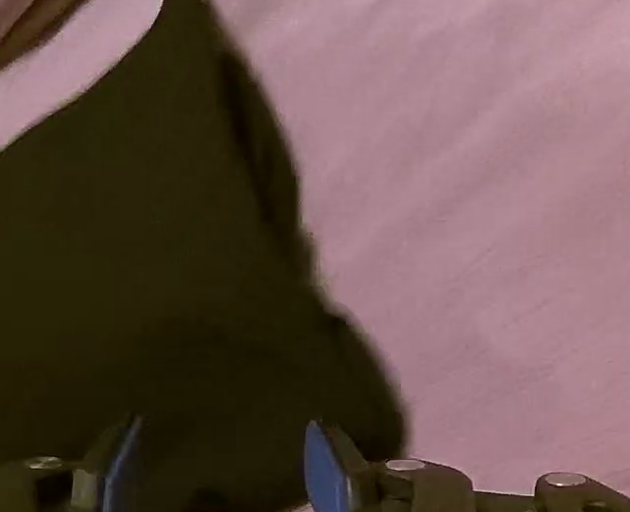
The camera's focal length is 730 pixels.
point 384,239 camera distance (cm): 21.1
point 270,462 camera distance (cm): 17.4
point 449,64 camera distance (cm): 24.0
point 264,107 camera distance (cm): 28.3
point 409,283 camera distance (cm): 19.7
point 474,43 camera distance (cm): 23.9
